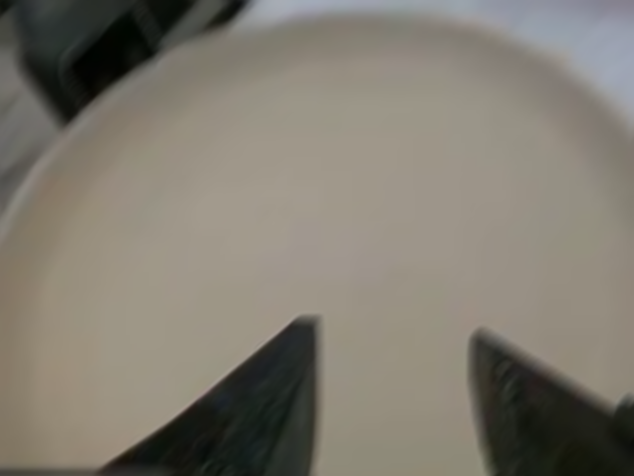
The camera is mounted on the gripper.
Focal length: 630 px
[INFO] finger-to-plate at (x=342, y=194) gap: 126 mm
